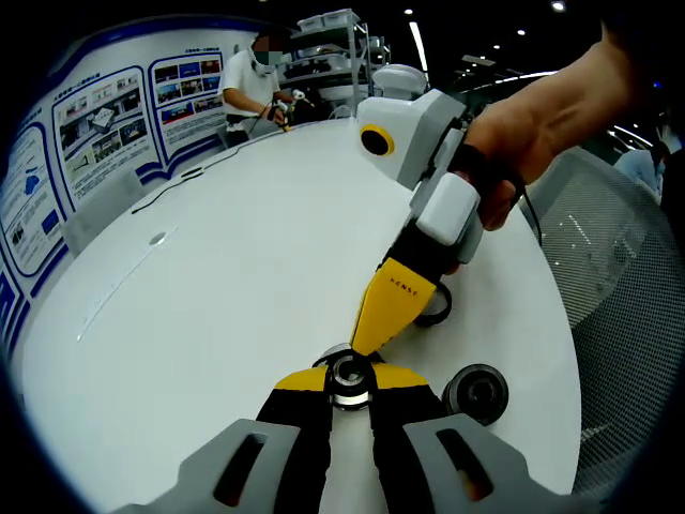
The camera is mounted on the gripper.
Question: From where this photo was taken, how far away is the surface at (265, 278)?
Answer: about 21.4 centimetres

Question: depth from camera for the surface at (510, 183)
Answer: about 11.4 centimetres

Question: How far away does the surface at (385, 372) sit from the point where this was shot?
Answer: about 9.8 centimetres

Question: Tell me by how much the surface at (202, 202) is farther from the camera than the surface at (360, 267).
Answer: about 19.1 centimetres

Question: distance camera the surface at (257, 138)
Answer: about 111.4 centimetres

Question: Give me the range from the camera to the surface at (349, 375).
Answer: about 12.3 centimetres

